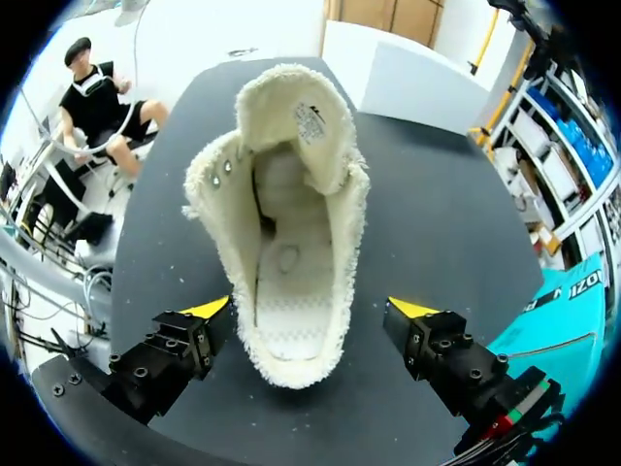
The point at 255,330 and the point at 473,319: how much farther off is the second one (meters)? 0.045
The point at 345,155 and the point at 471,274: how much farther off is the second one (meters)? 0.083
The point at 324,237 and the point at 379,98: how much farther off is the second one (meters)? 0.105
